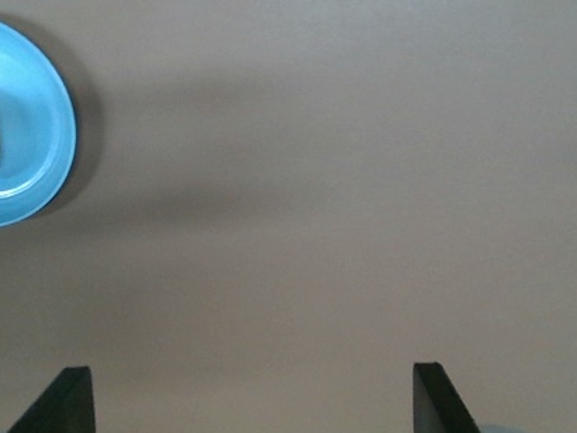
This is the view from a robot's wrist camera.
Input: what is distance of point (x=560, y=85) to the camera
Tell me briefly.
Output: Seen from the camera, point (x=560, y=85) lies at a depth of 20 inches.
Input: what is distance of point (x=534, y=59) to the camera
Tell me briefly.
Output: Seen from the camera, point (x=534, y=59) lies at a depth of 19 inches.
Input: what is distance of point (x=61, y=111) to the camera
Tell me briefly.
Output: Seen from the camera, point (x=61, y=111) lies at a depth of 19 inches.
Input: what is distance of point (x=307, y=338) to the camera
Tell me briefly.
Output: Seen from the camera, point (x=307, y=338) lies at a depth of 23 inches.
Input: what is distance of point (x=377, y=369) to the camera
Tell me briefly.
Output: Seen from the camera, point (x=377, y=369) lies at a depth of 24 inches.
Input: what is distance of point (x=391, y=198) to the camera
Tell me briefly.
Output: Seen from the camera, point (x=391, y=198) lies at a depth of 21 inches.
